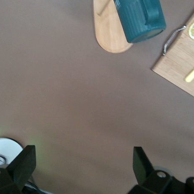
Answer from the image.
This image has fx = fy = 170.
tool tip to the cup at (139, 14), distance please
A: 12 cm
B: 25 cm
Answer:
B
